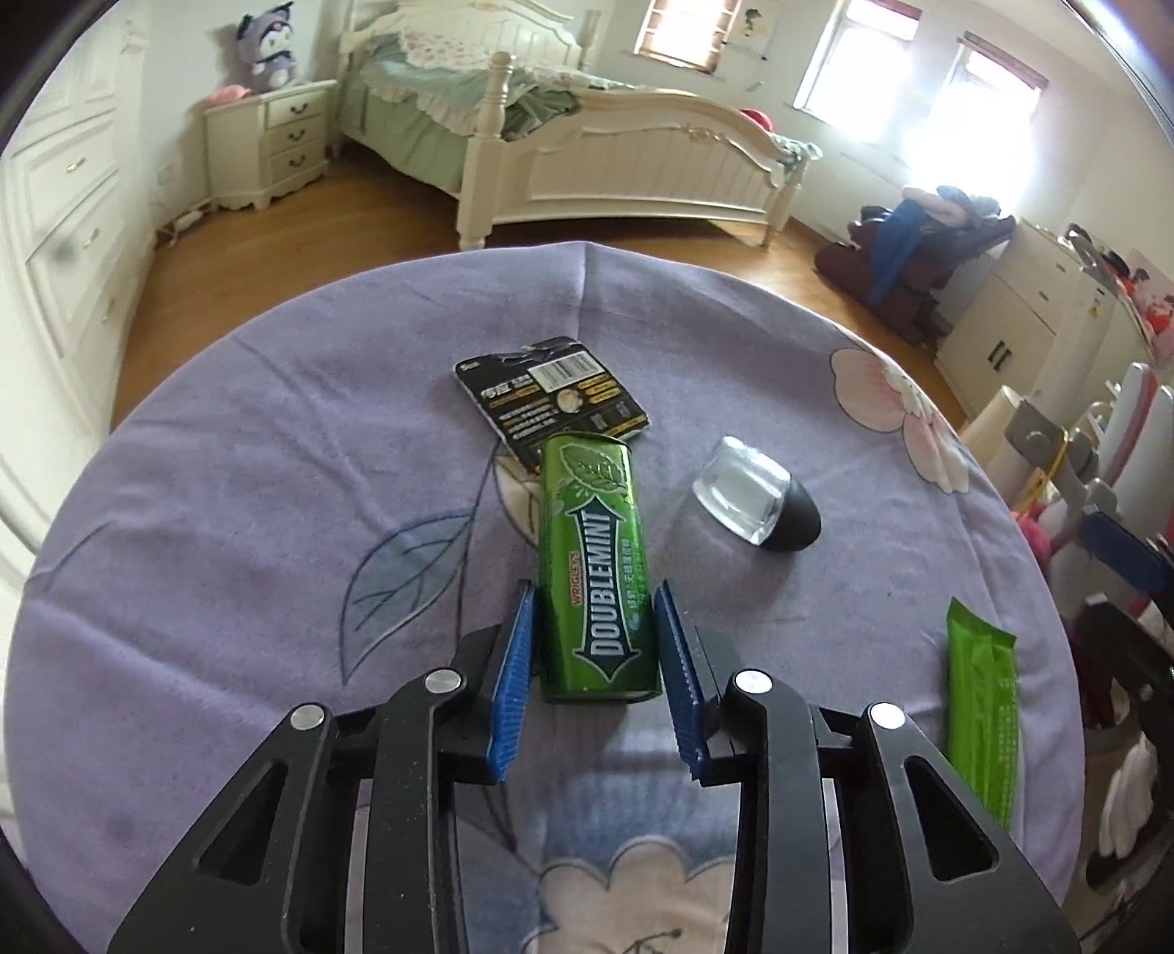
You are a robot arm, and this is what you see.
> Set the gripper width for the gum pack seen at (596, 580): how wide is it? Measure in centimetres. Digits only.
2.9
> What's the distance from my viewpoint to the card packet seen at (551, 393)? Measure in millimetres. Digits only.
176
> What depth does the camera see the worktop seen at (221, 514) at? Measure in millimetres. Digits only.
111
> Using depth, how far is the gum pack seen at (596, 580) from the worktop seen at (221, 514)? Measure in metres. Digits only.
0.122
